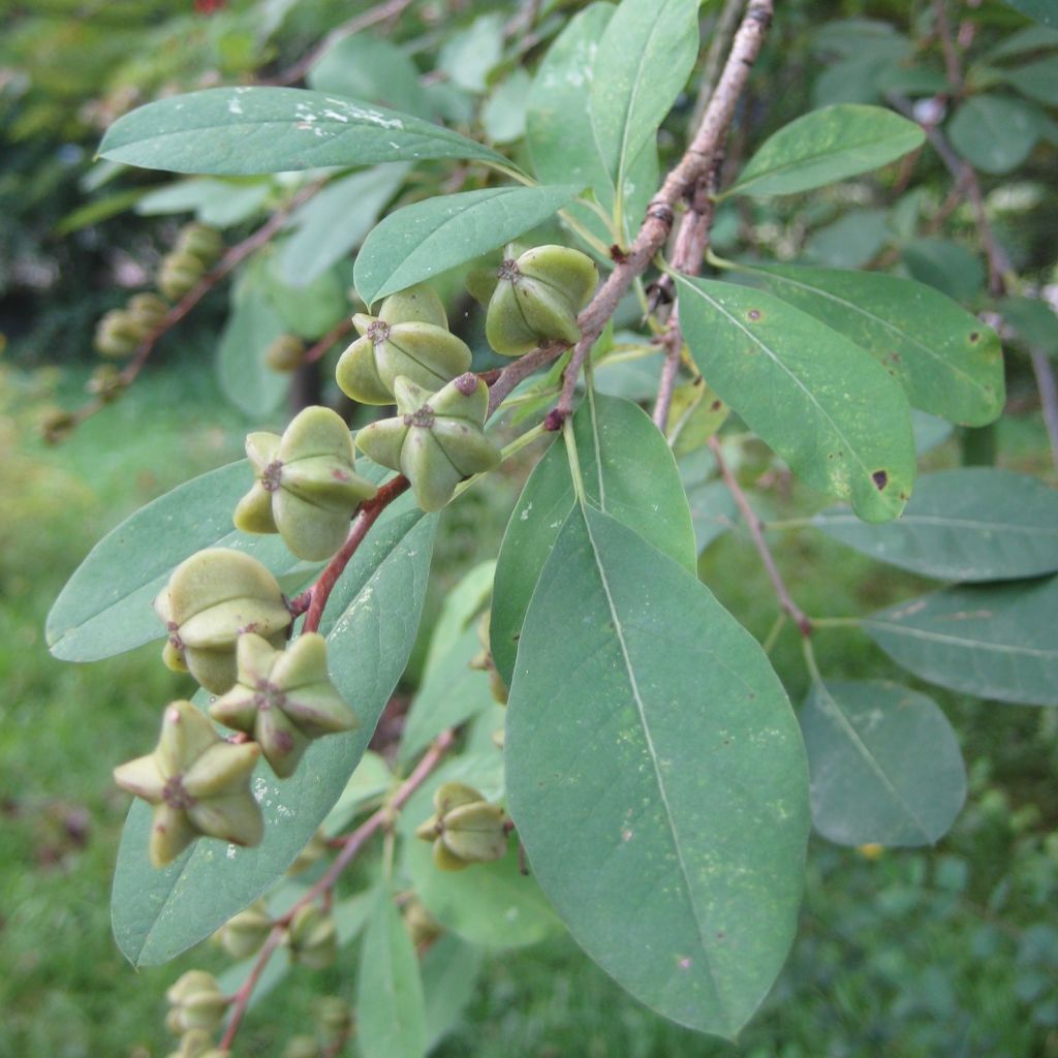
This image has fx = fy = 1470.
> Would you say the green seed capsule near x=434, y=438 is wider than 0.03 meters?
no
> Would the star-shaped seed capsule near x=194, y=784 go between two walls 0.025 meters apart?
yes
> How far from the cluster of seed capsules near x=313, y=525 is the green leaf near x=658, y=777, in m?
0.042
> Measure the straight-line distance from the star-shaped seed capsule near x=194, y=784 to the green seed capsule near x=434, y=438. (Unit: m)
0.040
> Sanity check: how long is the green leaf near x=658, y=777 really, in m?
0.054
> Could a parallel gripper set to 0.04 meters close around the green leaf near x=658, y=777?
yes
